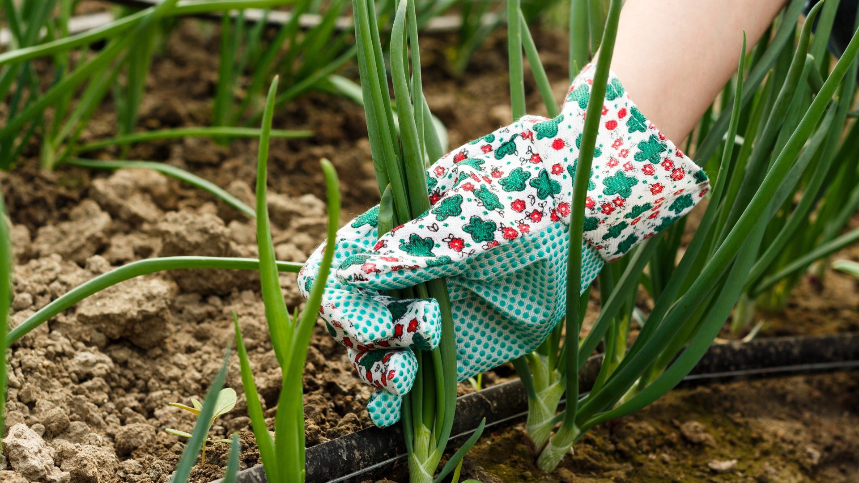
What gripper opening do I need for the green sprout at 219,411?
Something like 1.0 inches.
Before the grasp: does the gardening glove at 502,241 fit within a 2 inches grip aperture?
No.
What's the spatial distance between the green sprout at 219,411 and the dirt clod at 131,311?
approx 4.9 inches
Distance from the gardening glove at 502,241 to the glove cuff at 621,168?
2.8 inches or so.
